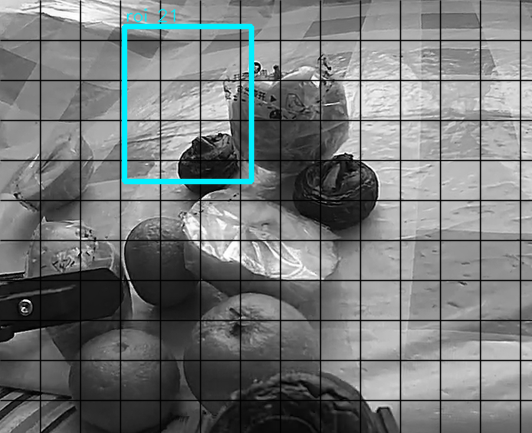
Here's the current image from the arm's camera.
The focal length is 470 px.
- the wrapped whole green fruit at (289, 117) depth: 217 millimetres
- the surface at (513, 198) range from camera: 203 millimetres
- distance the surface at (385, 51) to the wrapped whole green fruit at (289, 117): 196 millimetres
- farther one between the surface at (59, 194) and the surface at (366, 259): The surface at (59, 194)
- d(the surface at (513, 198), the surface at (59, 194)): 267 millimetres
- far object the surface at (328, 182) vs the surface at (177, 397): The surface at (328, 182)
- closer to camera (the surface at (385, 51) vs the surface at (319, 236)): The surface at (319, 236)
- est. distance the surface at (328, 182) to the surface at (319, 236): 30 millimetres
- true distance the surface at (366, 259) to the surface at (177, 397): 96 millimetres
